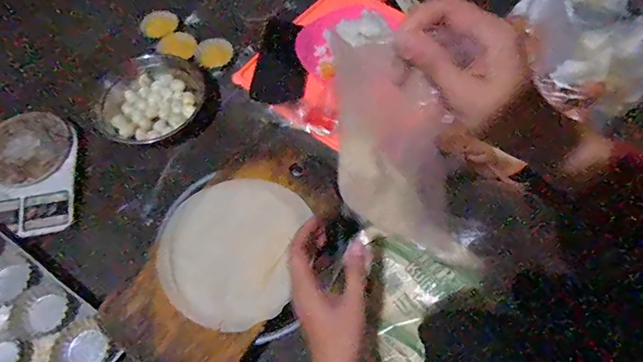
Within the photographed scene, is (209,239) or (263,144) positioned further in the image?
(263,144)

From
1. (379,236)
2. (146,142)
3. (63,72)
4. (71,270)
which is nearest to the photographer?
(379,236)

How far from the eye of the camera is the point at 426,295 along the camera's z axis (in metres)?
0.463

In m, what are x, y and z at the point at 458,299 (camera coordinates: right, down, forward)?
(0.148, 0.128, 0.437)

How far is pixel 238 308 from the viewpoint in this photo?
1.572 feet

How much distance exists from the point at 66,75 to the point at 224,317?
54.4 cm

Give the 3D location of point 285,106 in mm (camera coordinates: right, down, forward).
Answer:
(-56, -117, 641)

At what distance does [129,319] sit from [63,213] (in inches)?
9.96

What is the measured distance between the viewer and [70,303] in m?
0.567

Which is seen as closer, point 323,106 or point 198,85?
point 323,106

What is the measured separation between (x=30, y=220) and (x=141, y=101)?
0.261m

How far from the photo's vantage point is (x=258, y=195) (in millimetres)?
546

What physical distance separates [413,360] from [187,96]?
22.36 inches

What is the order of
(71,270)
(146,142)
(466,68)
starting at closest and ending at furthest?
1. (466,68)
2. (71,270)
3. (146,142)

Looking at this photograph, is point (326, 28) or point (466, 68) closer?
point (466, 68)

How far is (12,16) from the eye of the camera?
70.0cm

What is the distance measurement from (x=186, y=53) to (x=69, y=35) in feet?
0.693

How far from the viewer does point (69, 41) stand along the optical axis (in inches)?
29.45

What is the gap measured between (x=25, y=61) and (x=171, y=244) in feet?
1.562

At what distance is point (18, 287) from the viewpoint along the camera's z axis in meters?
0.569

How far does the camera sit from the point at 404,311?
0.463 meters

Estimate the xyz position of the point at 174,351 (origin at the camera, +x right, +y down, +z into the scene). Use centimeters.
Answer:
(-16.6, 19.3, 46.0)

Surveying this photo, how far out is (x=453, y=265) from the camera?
45.0cm
